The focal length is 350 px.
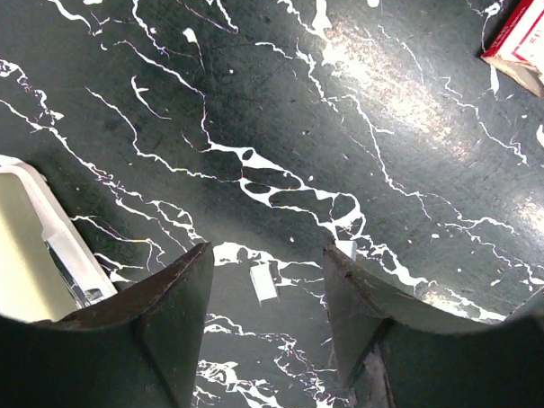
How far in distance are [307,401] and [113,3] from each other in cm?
27.8

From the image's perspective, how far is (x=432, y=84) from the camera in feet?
0.592

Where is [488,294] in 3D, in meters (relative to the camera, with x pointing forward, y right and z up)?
(0.223, 0.139, -0.058)

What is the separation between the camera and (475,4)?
168 mm

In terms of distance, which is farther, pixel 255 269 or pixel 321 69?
pixel 255 269

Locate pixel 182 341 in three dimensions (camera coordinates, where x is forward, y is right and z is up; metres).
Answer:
(0.101, -0.026, -0.040)

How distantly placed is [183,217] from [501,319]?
0.216 m

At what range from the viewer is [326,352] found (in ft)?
0.788

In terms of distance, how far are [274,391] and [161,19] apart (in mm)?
248

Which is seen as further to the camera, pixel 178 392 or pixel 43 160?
pixel 43 160

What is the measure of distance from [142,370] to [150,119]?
0.147 m

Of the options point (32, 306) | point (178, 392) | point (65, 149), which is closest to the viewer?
point (178, 392)

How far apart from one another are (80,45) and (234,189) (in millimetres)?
107

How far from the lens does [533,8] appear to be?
0.159 metres

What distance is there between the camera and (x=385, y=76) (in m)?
0.179

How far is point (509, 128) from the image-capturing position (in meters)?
0.188

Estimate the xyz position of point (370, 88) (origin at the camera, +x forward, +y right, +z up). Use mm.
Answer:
(181, 51, 60)

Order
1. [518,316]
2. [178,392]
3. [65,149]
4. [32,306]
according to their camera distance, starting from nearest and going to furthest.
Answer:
[178,392] → [32,306] → [65,149] → [518,316]

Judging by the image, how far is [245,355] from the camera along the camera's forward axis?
24.1 centimetres

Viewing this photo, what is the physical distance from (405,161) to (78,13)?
0.184 metres

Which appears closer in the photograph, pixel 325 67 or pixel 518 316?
pixel 325 67

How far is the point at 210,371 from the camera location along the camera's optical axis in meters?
0.246

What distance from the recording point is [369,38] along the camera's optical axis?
17.3 cm
